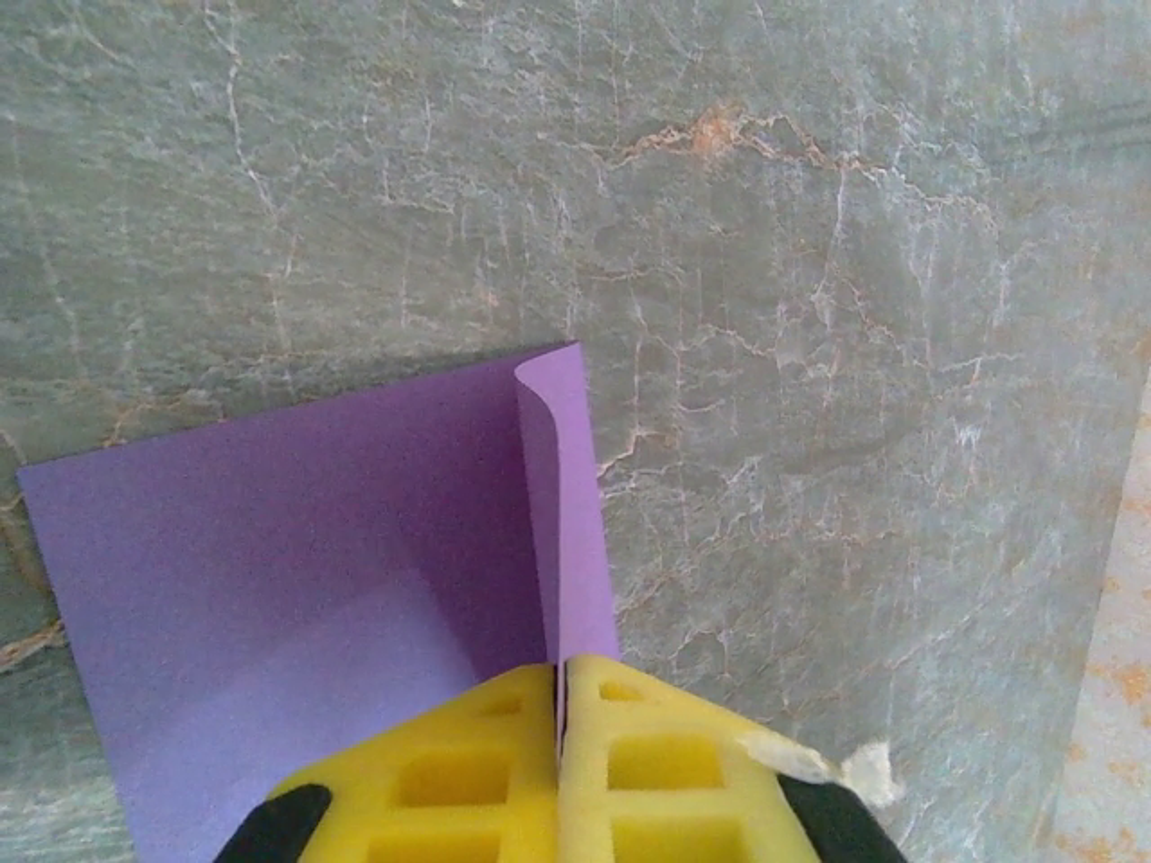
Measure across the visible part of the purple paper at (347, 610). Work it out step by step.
Real size ≈ 9.6 cm
Opposite edges: (80, 671), (605, 552)
Apparent size = √((605 - 80)² + (671 - 552)²) = 538 px
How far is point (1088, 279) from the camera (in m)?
0.40
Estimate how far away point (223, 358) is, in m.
0.10
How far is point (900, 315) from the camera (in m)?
0.24
